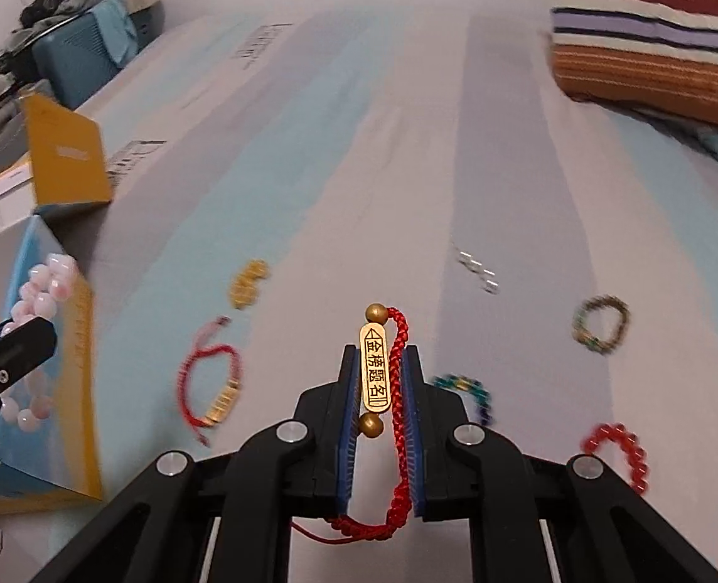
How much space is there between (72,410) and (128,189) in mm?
356

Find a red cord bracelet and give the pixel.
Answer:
(211, 382)

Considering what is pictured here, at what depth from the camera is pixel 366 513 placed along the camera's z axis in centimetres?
22.3

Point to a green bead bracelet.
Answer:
(601, 324)

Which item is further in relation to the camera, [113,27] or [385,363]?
[113,27]

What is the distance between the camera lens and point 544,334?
293 mm

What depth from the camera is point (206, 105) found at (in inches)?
25.47

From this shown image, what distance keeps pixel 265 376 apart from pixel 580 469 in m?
0.257

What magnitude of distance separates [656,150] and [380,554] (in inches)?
27.12

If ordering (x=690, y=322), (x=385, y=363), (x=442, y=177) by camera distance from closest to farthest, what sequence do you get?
(x=385, y=363) < (x=690, y=322) < (x=442, y=177)

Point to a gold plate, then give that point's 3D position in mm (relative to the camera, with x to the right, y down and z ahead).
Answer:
[375,369], at (5, 23, 112)

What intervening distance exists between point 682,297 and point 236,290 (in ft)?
1.455

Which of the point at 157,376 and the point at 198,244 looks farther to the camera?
the point at 198,244

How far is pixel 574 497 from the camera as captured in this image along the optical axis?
0.055 metres

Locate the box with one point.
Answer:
(59,438)

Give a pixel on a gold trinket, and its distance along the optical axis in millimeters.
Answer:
(248, 282), 345 millimeters

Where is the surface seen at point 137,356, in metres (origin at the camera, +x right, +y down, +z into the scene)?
(-0.199, 0.061, 0.303)

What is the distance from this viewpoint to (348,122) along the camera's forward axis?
545mm

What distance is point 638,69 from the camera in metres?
0.464

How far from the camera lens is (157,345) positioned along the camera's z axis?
1.014 feet

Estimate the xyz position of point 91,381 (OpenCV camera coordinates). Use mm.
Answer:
(-247, 87, 289)

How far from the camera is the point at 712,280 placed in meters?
0.299
